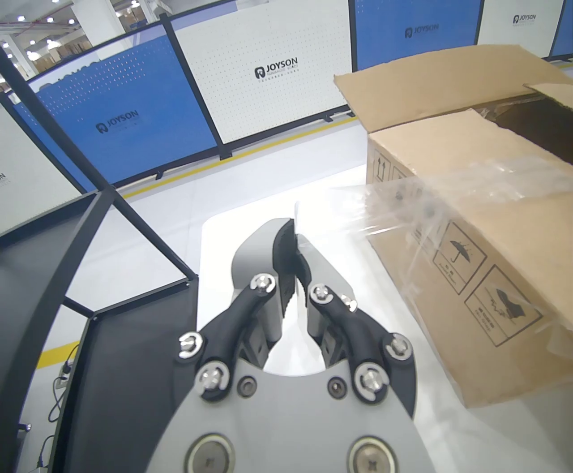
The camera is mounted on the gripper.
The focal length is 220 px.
estimated depth of the spot at pixel (294,243) (inches): 4.8
estimated depth of the spot at pixel (90,426) (inches): 17.7
estimated depth of the spot at pixel (214,290) (inches): 13.0
estimated depth of the spot at pixel (147,219) (inches): 69.7
estimated depth of the spot at pixel (206,76) (inches): 71.6
estimated depth of the spot at pixel (219,236) (inches): 16.2
camera range to the spot at pixel (151,172) (inches): 88.1
